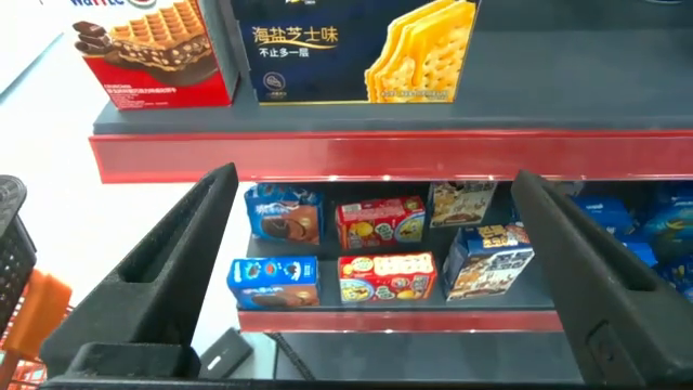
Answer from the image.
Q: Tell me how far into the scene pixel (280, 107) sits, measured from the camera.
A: Approx. 27.8 centimeters.
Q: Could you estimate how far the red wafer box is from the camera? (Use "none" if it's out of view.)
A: Approx. 24.2 centimeters.
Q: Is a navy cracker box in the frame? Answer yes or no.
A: Yes.
